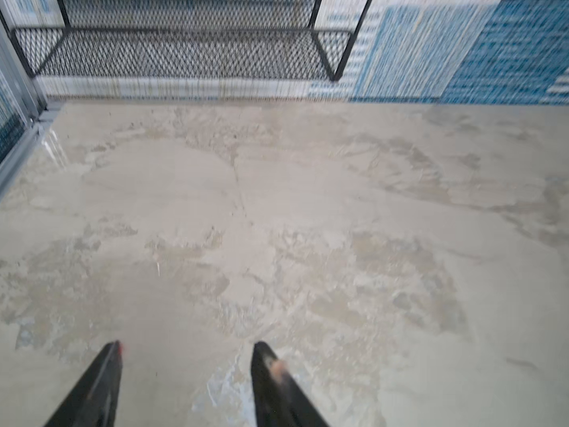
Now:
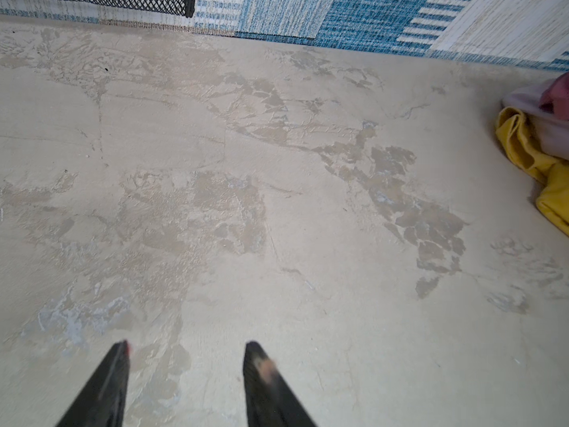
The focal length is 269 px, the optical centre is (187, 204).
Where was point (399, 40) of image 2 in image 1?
[550, 91]
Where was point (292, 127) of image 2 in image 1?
[451, 185]
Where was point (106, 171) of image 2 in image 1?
[253, 229]
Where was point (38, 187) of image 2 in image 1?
[189, 243]
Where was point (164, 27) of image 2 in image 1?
[279, 99]
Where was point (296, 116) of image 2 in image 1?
[452, 172]
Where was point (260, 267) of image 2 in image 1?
[472, 354]
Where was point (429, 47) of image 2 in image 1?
out of view
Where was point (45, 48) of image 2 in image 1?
[179, 122]
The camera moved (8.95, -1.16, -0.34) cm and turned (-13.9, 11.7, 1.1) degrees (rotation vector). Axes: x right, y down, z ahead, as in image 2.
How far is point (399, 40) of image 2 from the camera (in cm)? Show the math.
Same point in image 1: (550, 91)
Lens distortion: small, but non-square pixels can throw off triangulation
Depth ≈ 44.1 cm
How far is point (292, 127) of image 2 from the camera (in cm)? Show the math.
Same point in image 1: (451, 185)
Lens distortion: small
With the camera's turn undone = (451, 185) rotated by (13.9, -11.7, -1.1) degrees = (368, 121)
Shift in x = 368 − 292 = 76 px
Pixels from centre = 368 − 187 = 181 px
Depth = (focal length × move right − pixels from centre × move ahead) / shift = (269 × 8.95 − 181 × (-0.34)) / 76 = (2407.55 − (-61.54)) / 76 = 2469.09 / 76 = 32.5 cm
